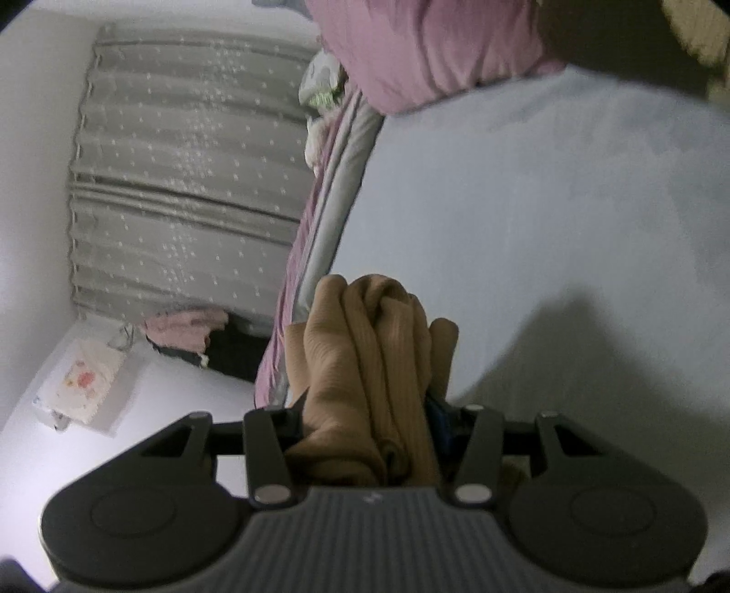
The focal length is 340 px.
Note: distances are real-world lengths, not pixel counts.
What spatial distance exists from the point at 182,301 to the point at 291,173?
54.86 inches

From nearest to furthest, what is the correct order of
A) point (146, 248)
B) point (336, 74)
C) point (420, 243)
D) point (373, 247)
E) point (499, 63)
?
point (499, 63) → point (420, 243) → point (373, 247) → point (336, 74) → point (146, 248)

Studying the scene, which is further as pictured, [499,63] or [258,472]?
[499,63]

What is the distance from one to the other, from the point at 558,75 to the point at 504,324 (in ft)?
0.62

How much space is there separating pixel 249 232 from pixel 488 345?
92.59 inches

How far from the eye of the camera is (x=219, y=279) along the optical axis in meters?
2.43

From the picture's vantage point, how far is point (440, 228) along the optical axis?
330 millimetres

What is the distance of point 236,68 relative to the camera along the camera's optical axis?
168.6 cm

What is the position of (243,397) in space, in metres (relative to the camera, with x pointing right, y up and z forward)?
(-1.048, -0.674, 2.566)

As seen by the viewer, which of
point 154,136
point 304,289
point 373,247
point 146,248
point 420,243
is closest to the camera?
point 420,243

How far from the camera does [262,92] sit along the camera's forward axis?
181.4 centimetres

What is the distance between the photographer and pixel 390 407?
11.0 cm

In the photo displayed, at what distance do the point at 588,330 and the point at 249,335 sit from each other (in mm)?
2775

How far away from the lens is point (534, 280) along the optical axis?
0.19 meters

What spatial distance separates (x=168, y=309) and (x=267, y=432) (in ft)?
9.82

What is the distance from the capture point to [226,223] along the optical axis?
7.264ft

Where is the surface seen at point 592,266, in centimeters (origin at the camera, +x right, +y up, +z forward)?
(11.2, 2.5, 14.6)

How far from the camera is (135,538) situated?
36 mm

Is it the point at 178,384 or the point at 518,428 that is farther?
the point at 178,384

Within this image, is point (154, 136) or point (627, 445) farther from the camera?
point (154, 136)

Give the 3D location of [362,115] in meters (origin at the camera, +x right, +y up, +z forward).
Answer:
(-0.026, 0.507, 0.755)

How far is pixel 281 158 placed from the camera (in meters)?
2.05

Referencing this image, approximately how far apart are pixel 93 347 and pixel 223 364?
1.20 m
